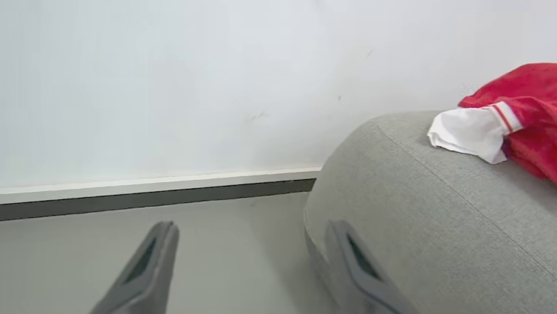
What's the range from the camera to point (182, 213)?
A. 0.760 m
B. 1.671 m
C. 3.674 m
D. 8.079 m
A.

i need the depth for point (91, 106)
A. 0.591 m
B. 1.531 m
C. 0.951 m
A.

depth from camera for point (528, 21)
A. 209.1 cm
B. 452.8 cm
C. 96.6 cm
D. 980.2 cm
C.

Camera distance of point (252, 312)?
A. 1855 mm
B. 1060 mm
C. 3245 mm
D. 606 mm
D.

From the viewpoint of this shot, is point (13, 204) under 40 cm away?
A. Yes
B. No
B.

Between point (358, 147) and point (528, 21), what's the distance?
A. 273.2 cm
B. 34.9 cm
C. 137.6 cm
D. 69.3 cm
D.

